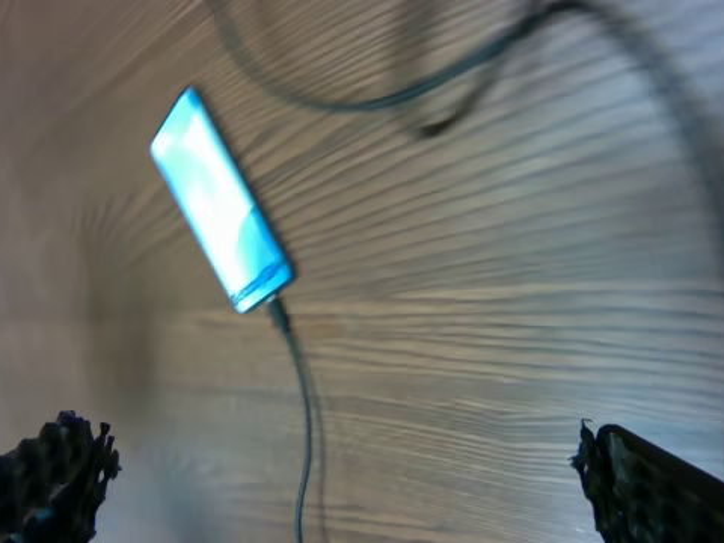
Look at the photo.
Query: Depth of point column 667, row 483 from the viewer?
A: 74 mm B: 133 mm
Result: A
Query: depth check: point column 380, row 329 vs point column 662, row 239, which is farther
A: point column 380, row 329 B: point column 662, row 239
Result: A
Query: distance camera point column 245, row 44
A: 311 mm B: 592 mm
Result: A
